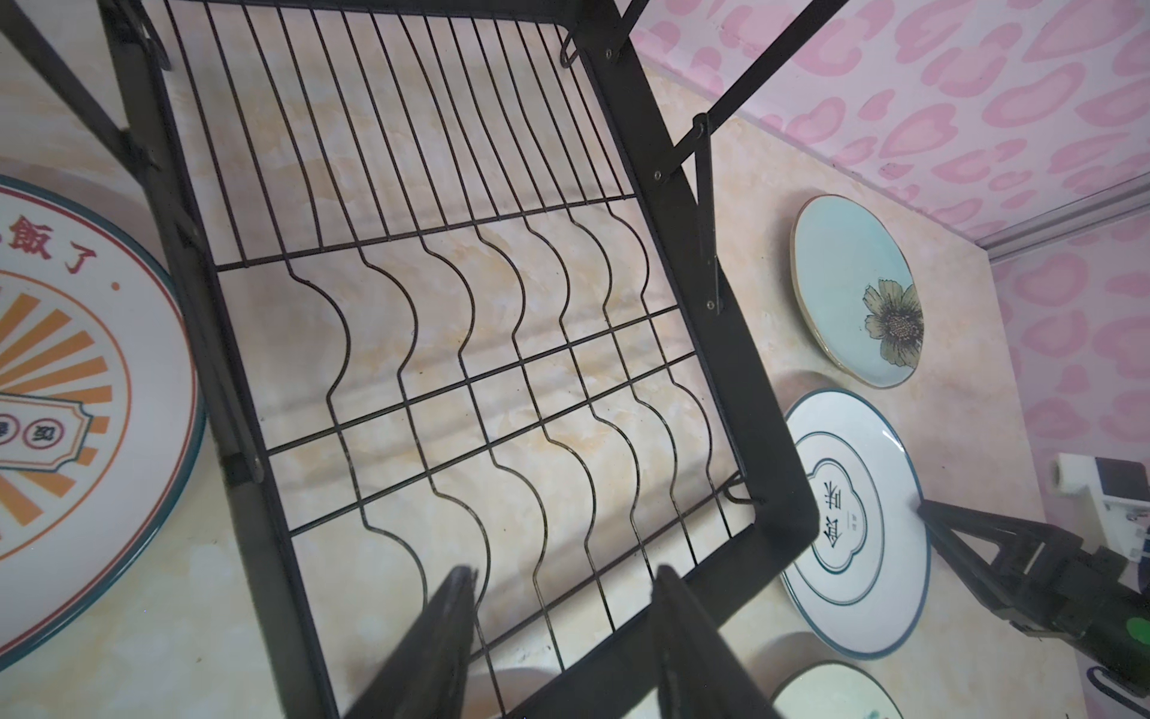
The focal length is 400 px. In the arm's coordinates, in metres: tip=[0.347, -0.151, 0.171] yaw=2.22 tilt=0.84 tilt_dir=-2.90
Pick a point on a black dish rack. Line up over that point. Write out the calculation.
Black dish rack: at (731, 373)
Spot straight below the gripper: (453, 527)
Offset right in the image ≈ 0.181 m
Offset up in the image ≈ 0.093 m
Image right, in the arm's axes = (cos(yaw), sin(yaw)) = (cos(2.22), sin(2.22)) = (-0.605, 0.797)
Image up, in the arm's axes = (-sin(yaw), cos(yaw)) = (-0.797, -0.605)
Move = offset right * image right + offset up * image up = 0.181 * (-0.605, 0.797) + 0.093 * (-0.797, -0.605) = (-0.184, 0.088) m
New position = tip + move = (0.347, -0.151) + (-0.184, 0.088) = (0.163, -0.063) m
Distance to move = sqrt((-0.184)^2 + 0.088^2) = 0.204 m
Lined up to begin with (within 0.02 m)? 0.204 >= 0.02, so no
